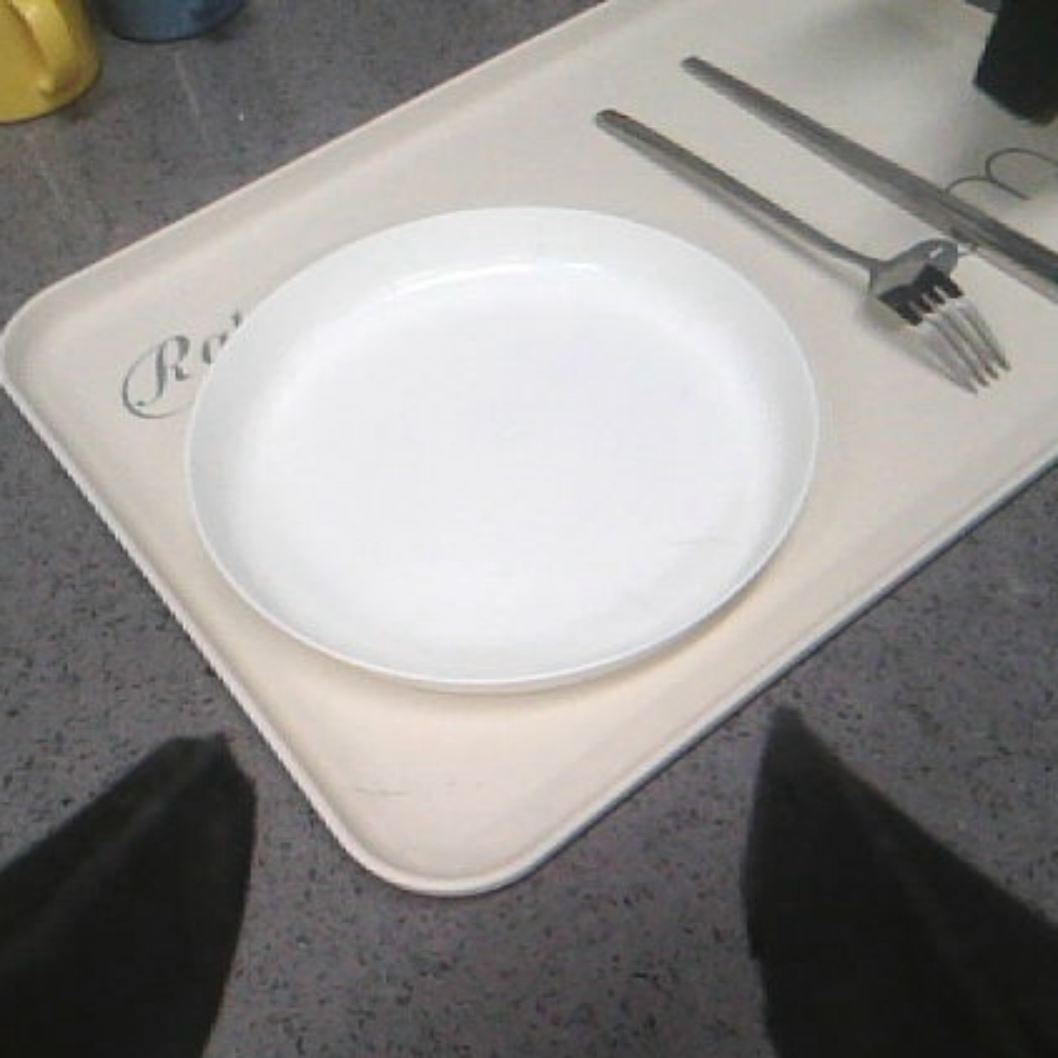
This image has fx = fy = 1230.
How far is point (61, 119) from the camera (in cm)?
51.1
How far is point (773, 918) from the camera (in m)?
0.113
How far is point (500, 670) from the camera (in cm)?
32.9
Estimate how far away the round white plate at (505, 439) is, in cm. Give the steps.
Physical size ≈ 18.3 cm
Edges: (189, 448), (813, 448)
Size in pixels = 813 - 189 = 624 px
Distance from the camera = focal length × physical size / size in pixels = 1230 × 18.3 / 624 = 36.1 cm
